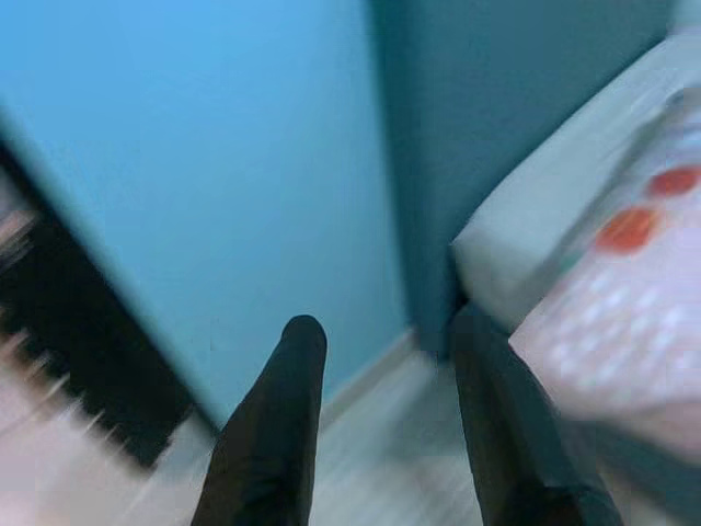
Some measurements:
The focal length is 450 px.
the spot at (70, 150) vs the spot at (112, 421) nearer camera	spot at (70, 150)
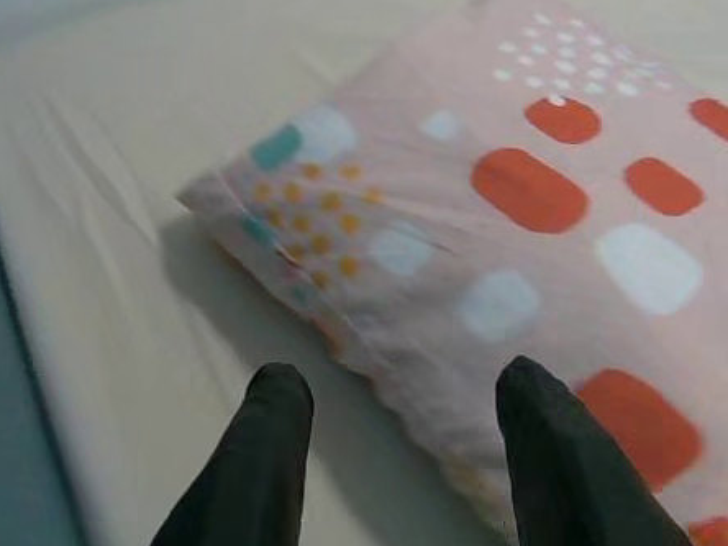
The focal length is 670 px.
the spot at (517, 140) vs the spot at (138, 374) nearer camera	spot at (517, 140)
